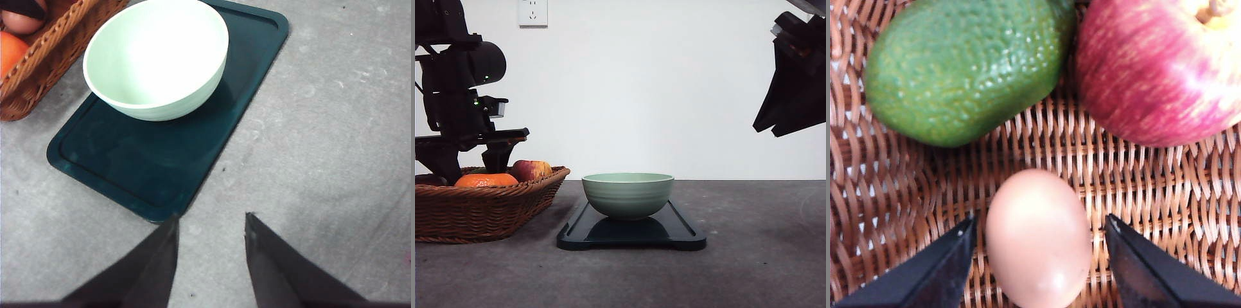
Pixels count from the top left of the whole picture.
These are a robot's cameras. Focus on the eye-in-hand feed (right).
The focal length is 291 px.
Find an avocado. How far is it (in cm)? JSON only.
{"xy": [965, 66], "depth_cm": 8.9}
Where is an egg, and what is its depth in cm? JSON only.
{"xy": [1036, 239], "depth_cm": 10.8}
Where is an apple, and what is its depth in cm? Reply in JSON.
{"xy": [1161, 66], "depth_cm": 8.1}
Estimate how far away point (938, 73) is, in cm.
8.9
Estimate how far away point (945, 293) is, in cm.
9.2
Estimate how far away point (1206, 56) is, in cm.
7.8
